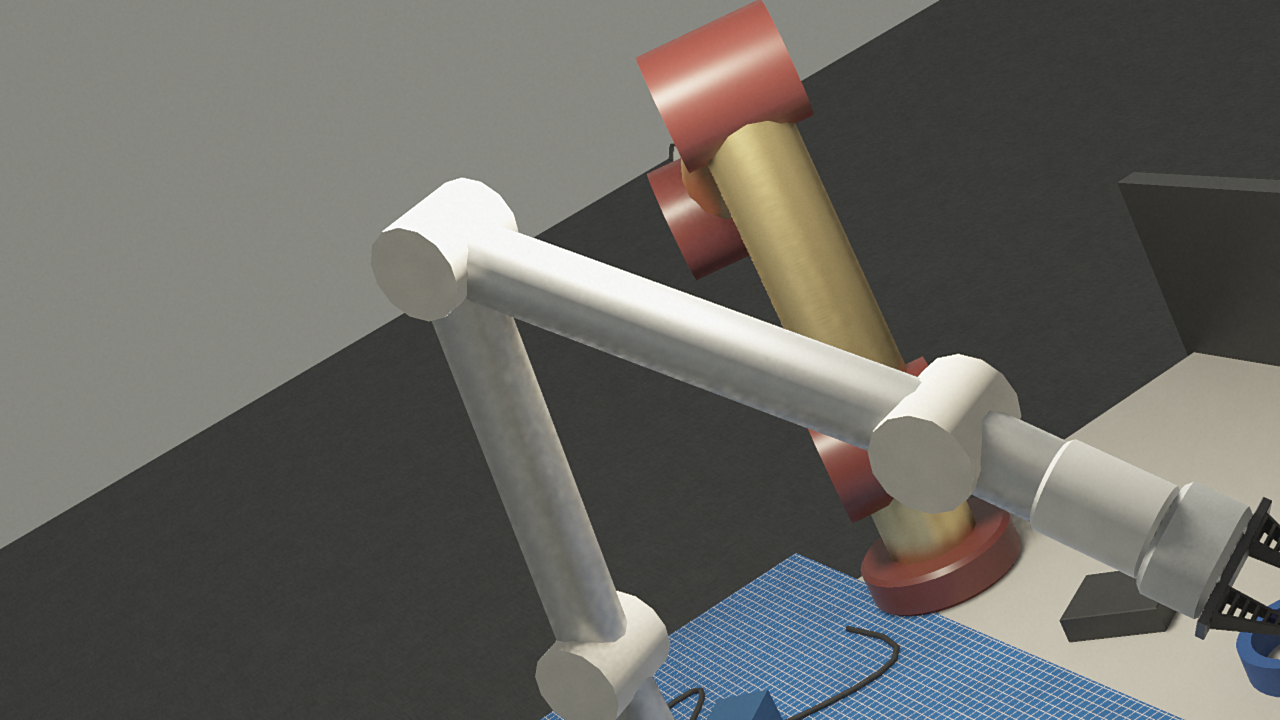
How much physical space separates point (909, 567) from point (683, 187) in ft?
1.21

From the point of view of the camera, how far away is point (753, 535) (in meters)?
3.77

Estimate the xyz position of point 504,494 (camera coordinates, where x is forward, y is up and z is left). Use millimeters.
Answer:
(1552, -91, 92)

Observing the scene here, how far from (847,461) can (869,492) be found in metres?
0.03

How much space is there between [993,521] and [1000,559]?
0.123 feet

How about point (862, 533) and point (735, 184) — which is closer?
point (735, 184)

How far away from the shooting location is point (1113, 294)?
4.03 meters

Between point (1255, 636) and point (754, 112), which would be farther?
point (754, 112)

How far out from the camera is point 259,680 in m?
4.17

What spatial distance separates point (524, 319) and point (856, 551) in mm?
2127

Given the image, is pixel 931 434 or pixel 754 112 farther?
pixel 754 112

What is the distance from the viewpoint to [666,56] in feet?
5.83

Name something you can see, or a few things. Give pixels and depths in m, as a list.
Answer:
- box (1112, 609): 1.679 m

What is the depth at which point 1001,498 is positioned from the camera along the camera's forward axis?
1344 millimetres

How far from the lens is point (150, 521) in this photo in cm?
544.9

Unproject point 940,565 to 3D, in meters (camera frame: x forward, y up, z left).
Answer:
(1.837, -0.165, -0.241)

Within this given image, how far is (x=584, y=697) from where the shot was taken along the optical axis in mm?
1595

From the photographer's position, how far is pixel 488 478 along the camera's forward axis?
4630 millimetres
